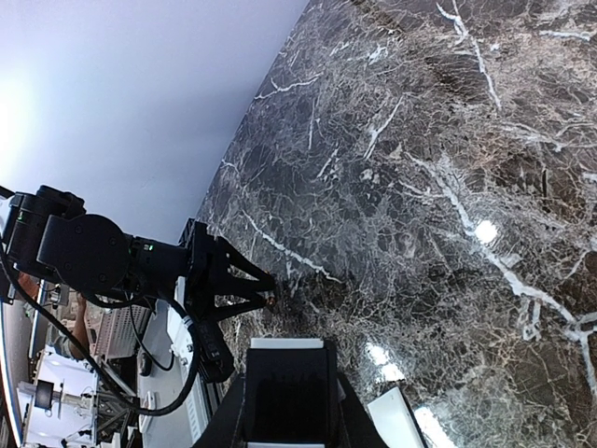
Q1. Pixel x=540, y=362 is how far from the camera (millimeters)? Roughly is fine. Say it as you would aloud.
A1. one hundred seventeen millimetres

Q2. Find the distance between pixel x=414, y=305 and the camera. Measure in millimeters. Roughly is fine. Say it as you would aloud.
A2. one hundred ninety-nine millimetres

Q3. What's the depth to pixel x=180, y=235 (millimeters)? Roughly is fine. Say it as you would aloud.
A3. eight hundred twenty-one millimetres

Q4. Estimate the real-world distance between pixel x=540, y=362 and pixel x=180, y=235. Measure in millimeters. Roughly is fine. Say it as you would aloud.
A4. eight hundred twenty millimetres

